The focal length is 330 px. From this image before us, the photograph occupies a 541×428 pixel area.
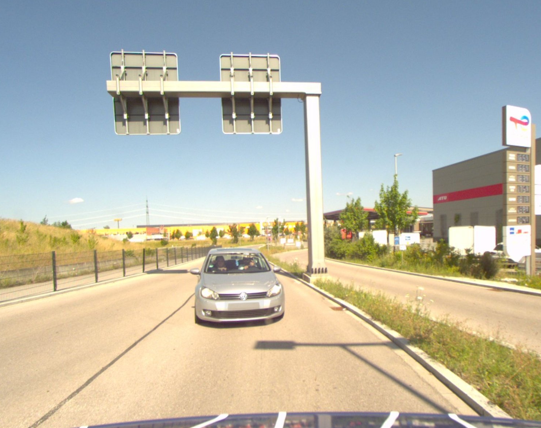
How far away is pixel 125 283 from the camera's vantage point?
1493cm

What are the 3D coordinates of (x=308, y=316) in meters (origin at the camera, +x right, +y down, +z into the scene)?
(0.89, 2.37, 7.43)

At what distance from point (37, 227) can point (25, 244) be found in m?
8.56

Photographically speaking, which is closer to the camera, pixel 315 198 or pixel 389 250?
pixel 315 198

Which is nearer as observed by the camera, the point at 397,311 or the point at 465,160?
the point at 397,311

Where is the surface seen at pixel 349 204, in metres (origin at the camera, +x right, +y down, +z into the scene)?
(6.92, -0.75, 28.56)

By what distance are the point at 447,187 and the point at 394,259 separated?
2145 centimetres

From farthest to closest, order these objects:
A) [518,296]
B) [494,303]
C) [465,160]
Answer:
[465,160] → [518,296] → [494,303]

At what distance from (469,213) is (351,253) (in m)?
17.1

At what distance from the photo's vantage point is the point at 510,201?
11460 mm

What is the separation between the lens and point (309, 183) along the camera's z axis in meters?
12.5

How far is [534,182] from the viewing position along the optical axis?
39.0 feet

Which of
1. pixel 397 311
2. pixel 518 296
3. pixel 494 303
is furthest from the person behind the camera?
pixel 518 296

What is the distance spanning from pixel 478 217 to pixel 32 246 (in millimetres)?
40157

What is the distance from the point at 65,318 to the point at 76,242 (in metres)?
30.6

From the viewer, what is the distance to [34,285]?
16.0 meters

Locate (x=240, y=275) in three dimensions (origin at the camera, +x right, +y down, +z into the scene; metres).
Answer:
(-0.70, 1.49, 7.82)

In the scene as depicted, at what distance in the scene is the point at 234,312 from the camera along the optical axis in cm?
564

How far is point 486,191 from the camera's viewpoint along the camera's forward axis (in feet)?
104

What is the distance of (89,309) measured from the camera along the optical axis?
29.1 ft

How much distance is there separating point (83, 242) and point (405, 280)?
35.4 m

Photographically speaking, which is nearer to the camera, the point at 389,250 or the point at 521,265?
the point at 521,265

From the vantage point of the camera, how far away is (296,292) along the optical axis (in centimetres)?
1103
